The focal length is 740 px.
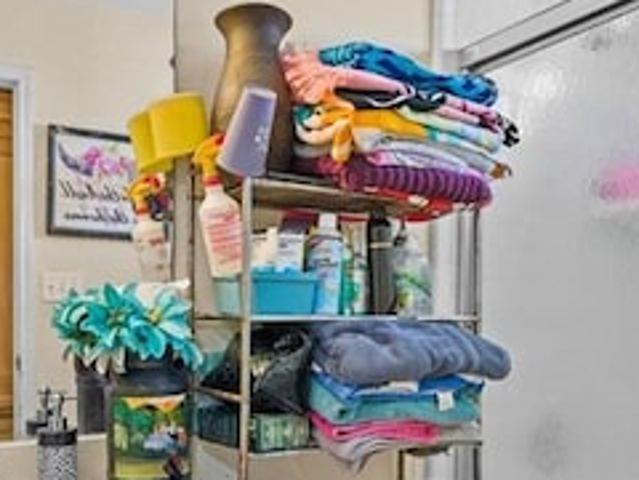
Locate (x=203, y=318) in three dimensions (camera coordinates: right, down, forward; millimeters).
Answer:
(-234, 159, 1427)

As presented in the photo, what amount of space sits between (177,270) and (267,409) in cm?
34

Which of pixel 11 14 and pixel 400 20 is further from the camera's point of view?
pixel 400 20

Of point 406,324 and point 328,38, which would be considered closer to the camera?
point 406,324

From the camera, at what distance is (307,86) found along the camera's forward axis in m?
1.40

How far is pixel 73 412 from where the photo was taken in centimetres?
131

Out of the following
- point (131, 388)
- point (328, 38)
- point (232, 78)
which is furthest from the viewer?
point (328, 38)

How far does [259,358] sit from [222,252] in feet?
0.71

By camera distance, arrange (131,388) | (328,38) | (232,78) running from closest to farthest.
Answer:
1. (131,388)
2. (232,78)
3. (328,38)

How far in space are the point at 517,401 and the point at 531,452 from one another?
5.1 inches

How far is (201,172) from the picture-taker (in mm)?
1406

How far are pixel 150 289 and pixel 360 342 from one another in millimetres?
395

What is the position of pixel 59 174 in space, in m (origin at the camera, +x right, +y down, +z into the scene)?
(-0.49, -0.12, 1.36)

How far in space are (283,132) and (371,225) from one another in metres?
0.31

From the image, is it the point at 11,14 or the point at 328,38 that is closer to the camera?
the point at 11,14

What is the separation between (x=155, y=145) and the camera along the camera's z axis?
1.40m

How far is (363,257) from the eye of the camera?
1.56 m

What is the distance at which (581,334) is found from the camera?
1.77 m

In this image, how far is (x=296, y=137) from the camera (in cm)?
142

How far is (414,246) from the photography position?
1.64 meters

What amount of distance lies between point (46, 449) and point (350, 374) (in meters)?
0.54

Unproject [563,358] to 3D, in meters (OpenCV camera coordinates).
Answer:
(0.57, 0.29, 1.81)

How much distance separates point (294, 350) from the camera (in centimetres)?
140
